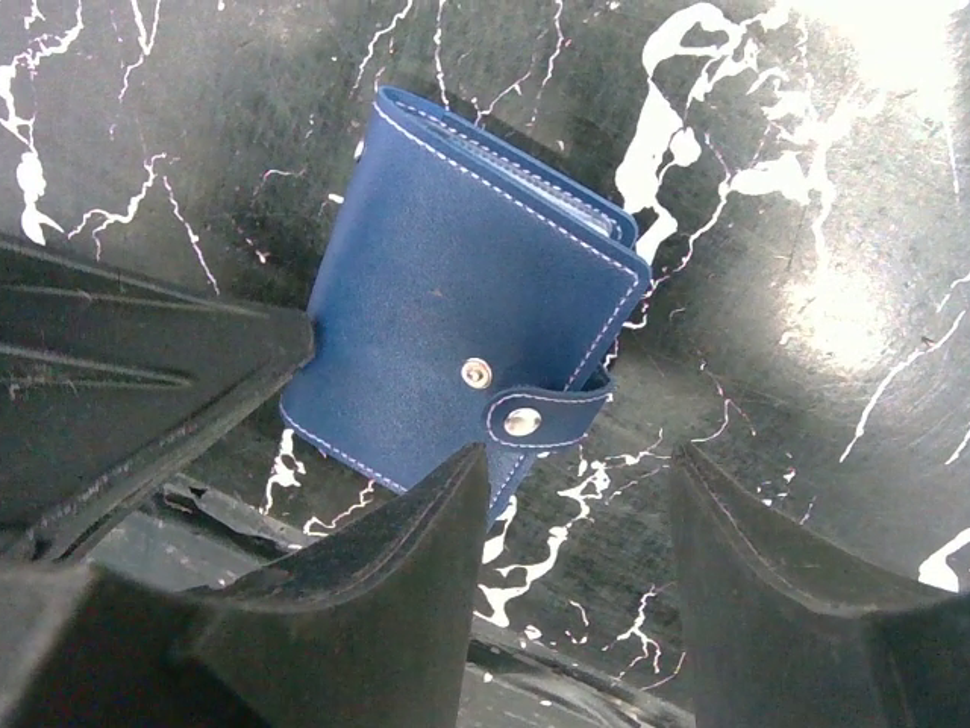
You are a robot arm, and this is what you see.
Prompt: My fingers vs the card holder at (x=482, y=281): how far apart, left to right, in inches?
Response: Left 0.7 inches

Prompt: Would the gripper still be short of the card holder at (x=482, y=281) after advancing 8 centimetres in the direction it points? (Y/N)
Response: N

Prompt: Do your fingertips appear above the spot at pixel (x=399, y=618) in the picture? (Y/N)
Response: Y

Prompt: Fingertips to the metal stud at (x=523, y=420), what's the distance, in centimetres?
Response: 2.1 centimetres

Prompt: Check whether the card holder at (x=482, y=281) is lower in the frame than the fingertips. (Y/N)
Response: N

